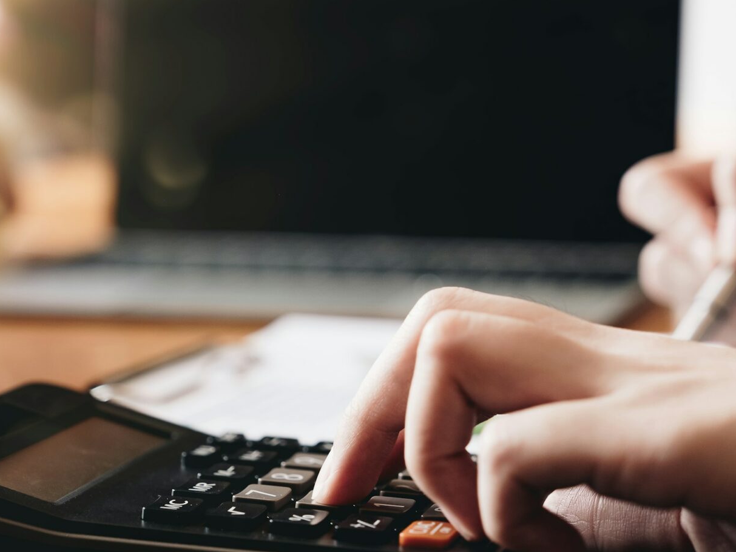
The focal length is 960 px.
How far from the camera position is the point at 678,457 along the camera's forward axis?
0.27 metres

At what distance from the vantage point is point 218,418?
1.65ft

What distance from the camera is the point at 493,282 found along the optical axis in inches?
33.6

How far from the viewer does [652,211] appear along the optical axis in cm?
70

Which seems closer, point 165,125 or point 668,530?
point 668,530

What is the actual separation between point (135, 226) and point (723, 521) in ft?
2.59

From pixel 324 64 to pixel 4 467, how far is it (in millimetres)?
648

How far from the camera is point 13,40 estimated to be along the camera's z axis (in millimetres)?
1295

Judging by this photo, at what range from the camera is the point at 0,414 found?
394mm

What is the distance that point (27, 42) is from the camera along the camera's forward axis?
130 centimetres

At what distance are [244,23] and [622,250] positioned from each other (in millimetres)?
424

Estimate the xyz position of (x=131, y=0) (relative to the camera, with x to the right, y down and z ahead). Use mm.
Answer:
(-233, -273, 982)

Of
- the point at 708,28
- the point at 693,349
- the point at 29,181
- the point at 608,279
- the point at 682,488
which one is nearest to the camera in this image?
the point at 682,488

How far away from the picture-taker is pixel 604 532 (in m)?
0.34

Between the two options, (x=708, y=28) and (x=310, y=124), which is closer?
(x=310, y=124)

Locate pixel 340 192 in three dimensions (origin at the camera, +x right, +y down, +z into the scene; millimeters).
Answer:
(-26, -80, 931)

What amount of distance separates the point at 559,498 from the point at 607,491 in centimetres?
8

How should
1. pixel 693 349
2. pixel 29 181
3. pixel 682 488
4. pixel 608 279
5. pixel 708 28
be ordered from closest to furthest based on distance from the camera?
pixel 682 488
pixel 693 349
pixel 608 279
pixel 29 181
pixel 708 28

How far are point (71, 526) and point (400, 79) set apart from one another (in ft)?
2.19

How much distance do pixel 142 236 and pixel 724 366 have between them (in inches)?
29.7

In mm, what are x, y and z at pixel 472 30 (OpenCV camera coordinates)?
(96, -226, 892)

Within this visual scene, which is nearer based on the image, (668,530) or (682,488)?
(682,488)

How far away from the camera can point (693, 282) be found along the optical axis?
699 mm
